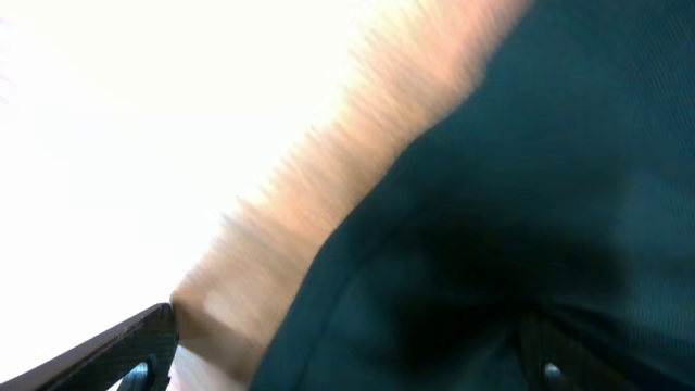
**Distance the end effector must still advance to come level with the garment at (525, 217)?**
0.8 cm

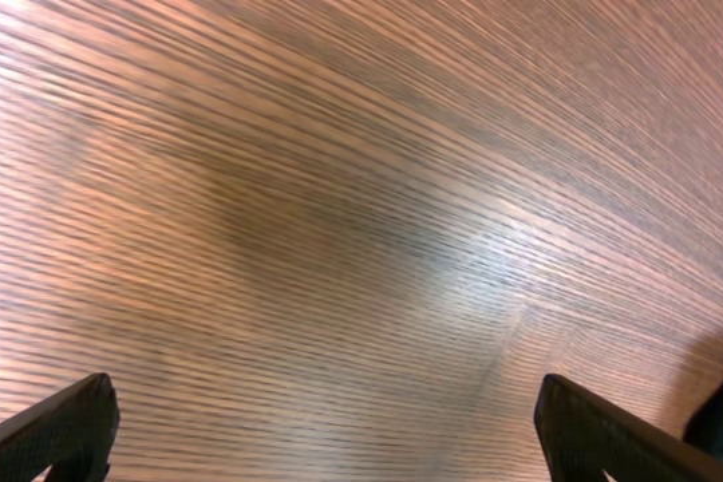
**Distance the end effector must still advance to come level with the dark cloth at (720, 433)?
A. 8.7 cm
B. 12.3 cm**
B.

